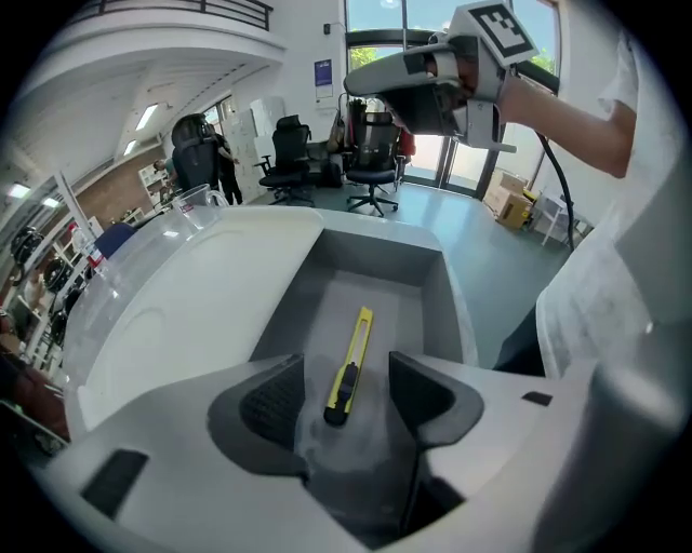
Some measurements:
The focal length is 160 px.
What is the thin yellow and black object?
A utility knife
How far are the surface at (351, 238) and the surface at (274, 279) from each other?
3.4 inches.
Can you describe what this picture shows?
A fisheye view from a gripper shows its dark jaws over a gray compartment holding a small tool, with a person holding another device and office chairs in a bright room behind.
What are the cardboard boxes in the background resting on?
The cardboard boxes are on the floor.
How far apart are the box at (430, 283) and the utility knife at (358, 337) in real space, point to point?
3.5 inches.
whether the surface at (256, 140) is farther from the viewer than the surface at (351, 238)
Yes.
